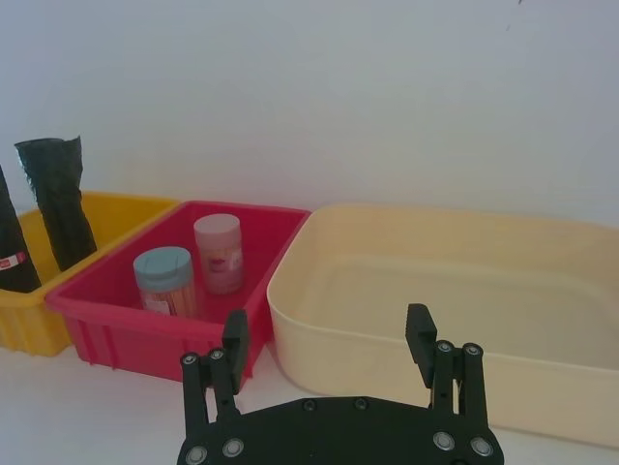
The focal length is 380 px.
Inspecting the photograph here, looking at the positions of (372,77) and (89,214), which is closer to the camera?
(372,77)

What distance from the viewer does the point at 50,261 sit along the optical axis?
49.1 cm

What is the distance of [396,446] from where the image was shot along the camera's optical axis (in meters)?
0.10

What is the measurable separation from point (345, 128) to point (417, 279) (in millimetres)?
211

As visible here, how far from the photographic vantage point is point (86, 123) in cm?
57.8

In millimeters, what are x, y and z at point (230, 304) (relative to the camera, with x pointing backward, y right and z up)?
(-417, -88, -79)

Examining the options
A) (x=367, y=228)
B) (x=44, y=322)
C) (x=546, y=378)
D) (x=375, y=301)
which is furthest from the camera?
(x=367, y=228)

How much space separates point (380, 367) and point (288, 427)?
17.0cm

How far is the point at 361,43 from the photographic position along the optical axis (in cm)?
44.1

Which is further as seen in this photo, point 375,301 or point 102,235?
point 102,235

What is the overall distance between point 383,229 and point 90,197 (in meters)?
0.40

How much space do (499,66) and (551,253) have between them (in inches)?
8.60

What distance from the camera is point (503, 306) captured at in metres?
0.39

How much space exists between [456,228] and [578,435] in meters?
0.24

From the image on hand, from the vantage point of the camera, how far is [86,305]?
298mm

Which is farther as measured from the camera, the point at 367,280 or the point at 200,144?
the point at 200,144

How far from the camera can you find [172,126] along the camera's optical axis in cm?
56.0

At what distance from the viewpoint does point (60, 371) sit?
327mm

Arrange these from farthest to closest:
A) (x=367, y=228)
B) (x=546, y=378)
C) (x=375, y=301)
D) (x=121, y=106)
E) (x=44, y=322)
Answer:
(x=121, y=106) → (x=367, y=228) → (x=375, y=301) → (x=44, y=322) → (x=546, y=378)

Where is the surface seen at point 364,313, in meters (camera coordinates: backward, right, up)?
(-0.395, 0.055, -0.084)

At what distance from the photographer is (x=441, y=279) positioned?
0.44 m

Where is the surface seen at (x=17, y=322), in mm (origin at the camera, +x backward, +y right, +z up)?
(-325, -253, -77)

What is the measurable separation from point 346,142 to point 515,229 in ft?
0.75
